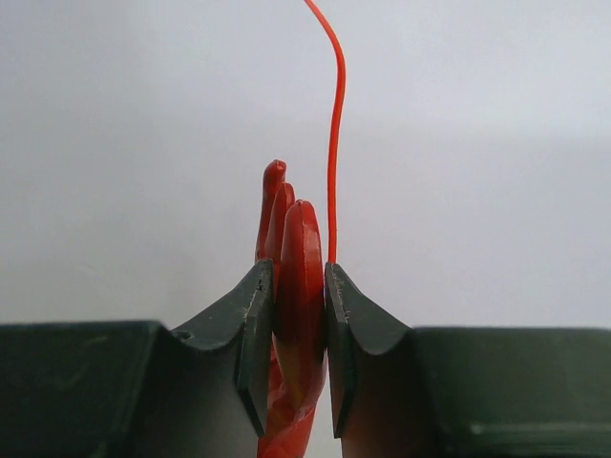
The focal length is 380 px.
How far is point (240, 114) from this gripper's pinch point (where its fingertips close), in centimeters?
19.5

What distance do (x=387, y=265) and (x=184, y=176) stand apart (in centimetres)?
20.8

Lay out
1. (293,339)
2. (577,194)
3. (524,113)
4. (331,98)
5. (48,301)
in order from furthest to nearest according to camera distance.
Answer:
(48,301) → (577,194) → (524,113) → (331,98) → (293,339)

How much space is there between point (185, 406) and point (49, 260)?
0.39m

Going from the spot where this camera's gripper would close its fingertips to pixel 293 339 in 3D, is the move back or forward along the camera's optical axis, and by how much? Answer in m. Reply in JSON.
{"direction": "back", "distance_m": 0.022}

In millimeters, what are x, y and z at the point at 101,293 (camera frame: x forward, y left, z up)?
(376, 208, -66)

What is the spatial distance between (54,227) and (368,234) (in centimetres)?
29.7

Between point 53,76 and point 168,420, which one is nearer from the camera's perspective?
point 168,420

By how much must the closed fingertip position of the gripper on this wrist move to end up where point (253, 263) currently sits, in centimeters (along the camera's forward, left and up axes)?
(20.4, 4.8, -1.5)

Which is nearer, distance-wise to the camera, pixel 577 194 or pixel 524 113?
pixel 524 113

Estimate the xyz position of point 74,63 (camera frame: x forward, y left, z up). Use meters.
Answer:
(0.293, 0.184, 0.131)

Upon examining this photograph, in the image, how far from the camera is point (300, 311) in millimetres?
123

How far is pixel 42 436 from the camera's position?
0.03 metres

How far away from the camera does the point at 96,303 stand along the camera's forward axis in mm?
381

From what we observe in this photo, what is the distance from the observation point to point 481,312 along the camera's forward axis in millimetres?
390

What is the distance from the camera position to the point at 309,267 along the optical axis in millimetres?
123

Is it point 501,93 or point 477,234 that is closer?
point 501,93

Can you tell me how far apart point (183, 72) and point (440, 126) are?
21.8 cm

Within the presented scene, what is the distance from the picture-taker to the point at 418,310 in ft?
1.28

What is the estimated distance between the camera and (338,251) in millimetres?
364

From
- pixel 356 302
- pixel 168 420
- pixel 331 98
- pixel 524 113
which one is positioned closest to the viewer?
pixel 168 420

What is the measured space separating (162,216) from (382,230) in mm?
204

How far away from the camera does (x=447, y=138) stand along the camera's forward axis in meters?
0.33

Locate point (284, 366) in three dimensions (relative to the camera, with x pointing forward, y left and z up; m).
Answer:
(0.136, 0.008, -0.050)

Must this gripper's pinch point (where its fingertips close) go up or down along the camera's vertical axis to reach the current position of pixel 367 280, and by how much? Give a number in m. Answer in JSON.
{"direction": "down", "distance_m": 0.034}

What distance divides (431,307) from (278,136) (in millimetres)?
235

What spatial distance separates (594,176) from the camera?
342 millimetres
